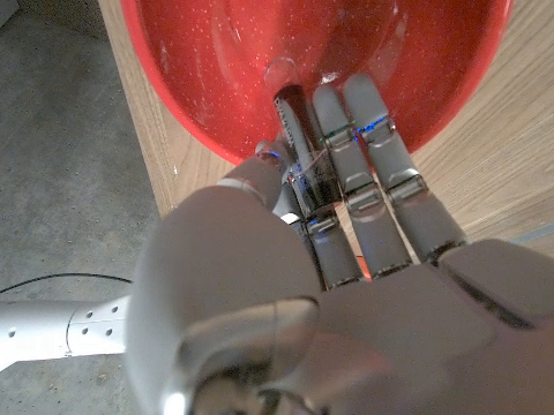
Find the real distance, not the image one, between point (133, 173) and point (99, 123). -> 8.6 inches
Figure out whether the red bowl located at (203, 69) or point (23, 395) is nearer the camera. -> the red bowl located at (203, 69)
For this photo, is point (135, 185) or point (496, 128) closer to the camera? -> point (496, 128)
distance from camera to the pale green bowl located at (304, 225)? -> no pale green bowl visible
